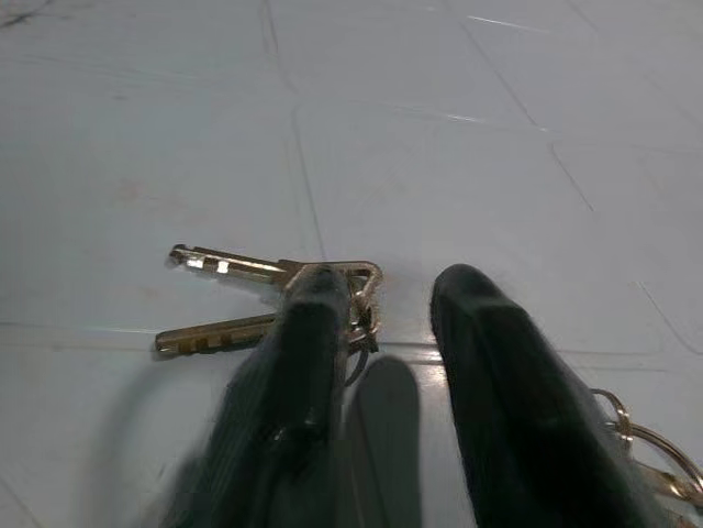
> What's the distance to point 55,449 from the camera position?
around 3.5 in
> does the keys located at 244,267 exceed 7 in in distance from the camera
no
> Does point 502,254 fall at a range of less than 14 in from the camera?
yes
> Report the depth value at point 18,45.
around 6.5 in
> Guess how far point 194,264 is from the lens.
around 4.8 in
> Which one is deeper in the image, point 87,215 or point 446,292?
point 87,215
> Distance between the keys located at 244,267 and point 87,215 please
around 1.9 in
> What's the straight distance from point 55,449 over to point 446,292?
around 3.4 in
